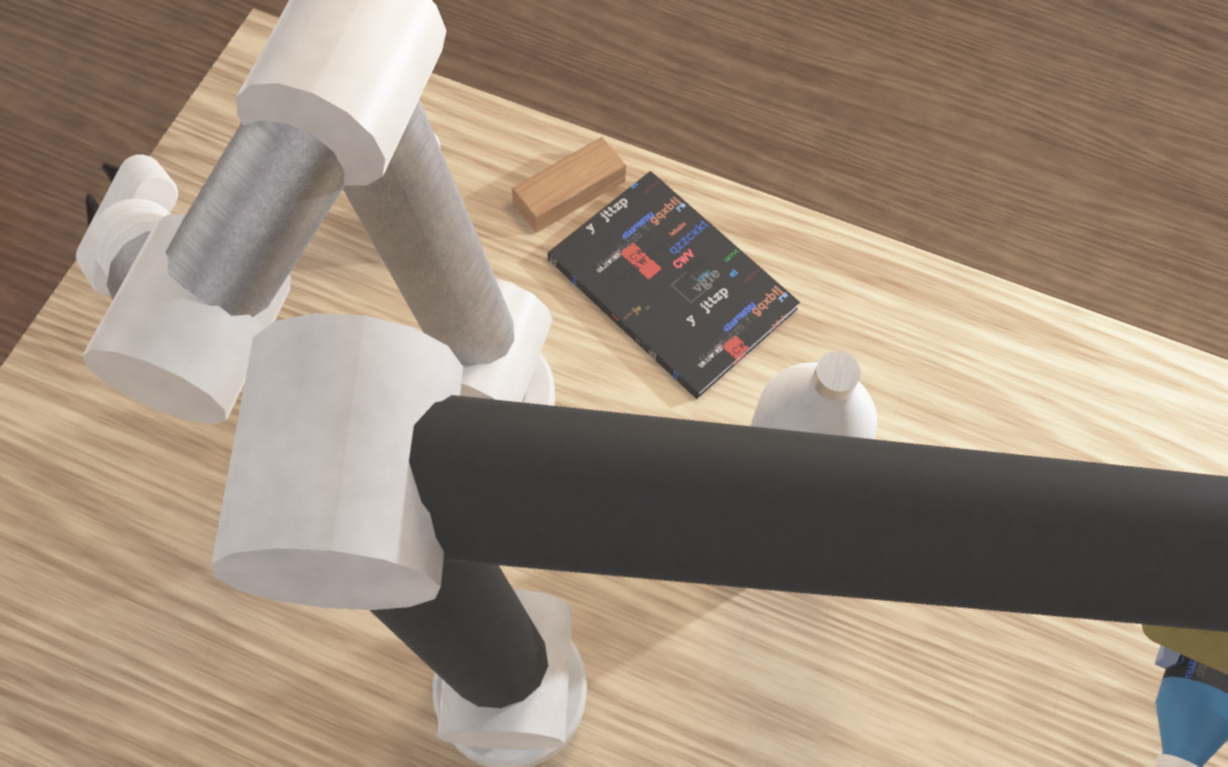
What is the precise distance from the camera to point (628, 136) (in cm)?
215.1

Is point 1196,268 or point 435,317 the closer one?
point 435,317

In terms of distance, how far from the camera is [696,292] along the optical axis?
117.5 centimetres

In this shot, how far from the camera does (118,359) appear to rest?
0.725 meters

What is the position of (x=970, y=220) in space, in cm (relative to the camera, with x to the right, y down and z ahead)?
(61.7, -28.3, 210.1)

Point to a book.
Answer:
(673, 283)

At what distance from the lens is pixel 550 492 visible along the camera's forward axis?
51.3 cm

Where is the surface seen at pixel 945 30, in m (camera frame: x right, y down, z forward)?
(0.622, -0.663, 2.275)

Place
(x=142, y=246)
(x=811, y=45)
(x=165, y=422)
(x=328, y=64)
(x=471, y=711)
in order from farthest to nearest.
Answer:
(x=811, y=45)
(x=165, y=422)
(x=471, y=711)
(x=142, y=246)
(x=328, y=64)

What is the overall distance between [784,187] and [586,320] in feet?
3.395

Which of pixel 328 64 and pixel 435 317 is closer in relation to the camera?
pixel 328 64

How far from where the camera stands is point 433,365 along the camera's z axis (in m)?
0.532

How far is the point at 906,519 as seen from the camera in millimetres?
528

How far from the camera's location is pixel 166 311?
726 millimetres

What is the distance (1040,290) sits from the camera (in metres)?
2.046

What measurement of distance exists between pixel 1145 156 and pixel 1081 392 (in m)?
1.201

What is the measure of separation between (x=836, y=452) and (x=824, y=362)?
0.283 meters

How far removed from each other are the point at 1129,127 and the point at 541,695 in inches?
69.86
